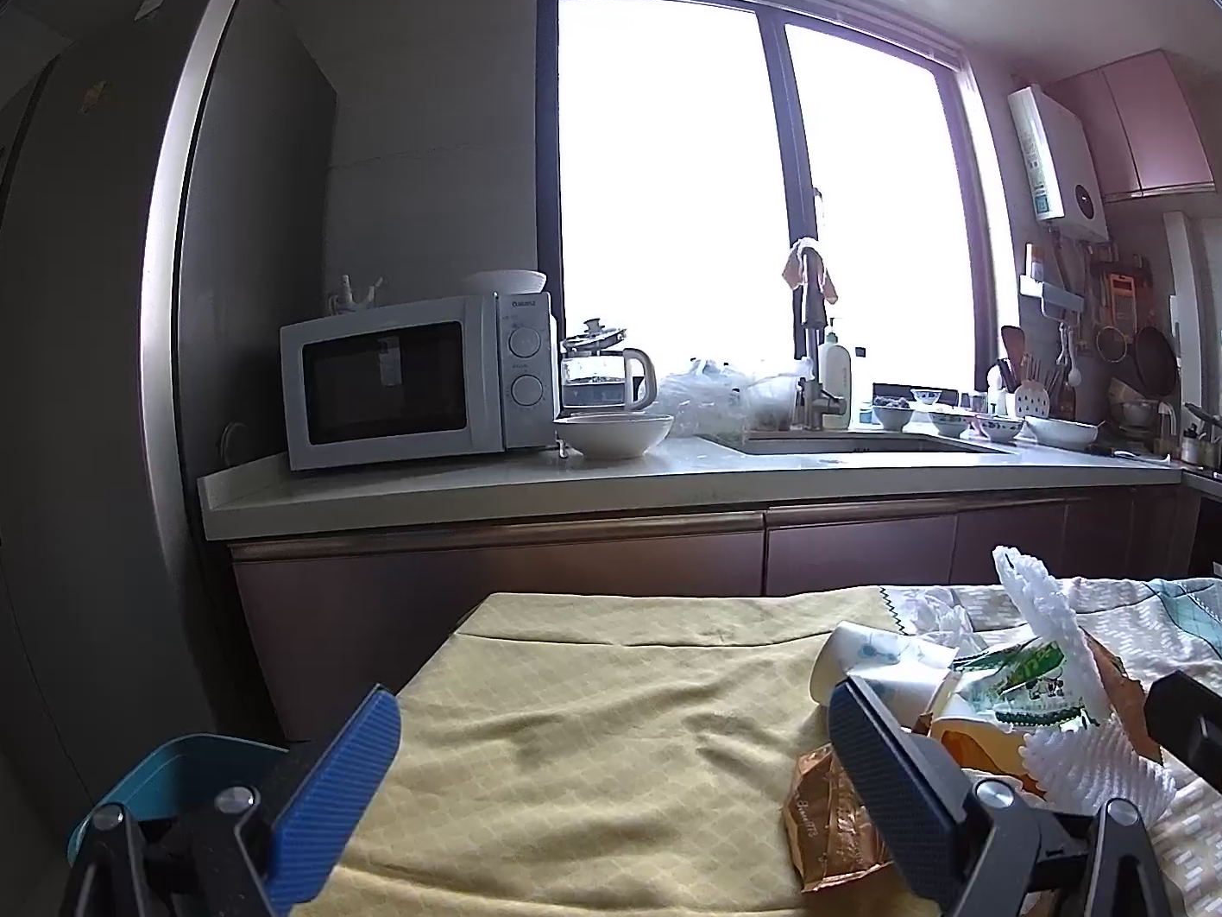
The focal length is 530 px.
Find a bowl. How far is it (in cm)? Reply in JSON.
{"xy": [614, 435], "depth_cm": 75.1}
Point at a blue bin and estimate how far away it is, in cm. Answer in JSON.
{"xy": [198, 774], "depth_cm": 31.3}
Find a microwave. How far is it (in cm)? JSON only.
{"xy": [451, 376], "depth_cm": 73.7}
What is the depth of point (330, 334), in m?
0.700
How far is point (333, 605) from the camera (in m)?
0.611
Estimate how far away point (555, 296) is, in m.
1.171
